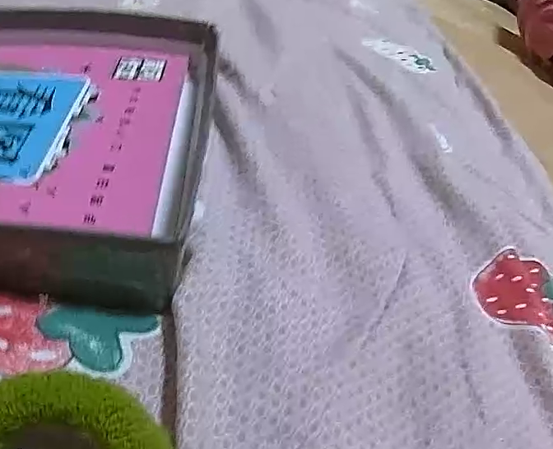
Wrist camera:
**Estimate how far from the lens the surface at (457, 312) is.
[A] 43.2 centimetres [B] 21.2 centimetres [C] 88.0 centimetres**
B

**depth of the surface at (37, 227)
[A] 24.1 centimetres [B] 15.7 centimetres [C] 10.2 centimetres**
B

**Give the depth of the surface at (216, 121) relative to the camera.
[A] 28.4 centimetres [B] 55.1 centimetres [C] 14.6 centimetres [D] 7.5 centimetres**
A

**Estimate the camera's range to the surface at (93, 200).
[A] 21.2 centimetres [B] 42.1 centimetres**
A

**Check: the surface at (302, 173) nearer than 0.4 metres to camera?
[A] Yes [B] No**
A

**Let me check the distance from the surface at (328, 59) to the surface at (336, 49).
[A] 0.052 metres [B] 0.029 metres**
B

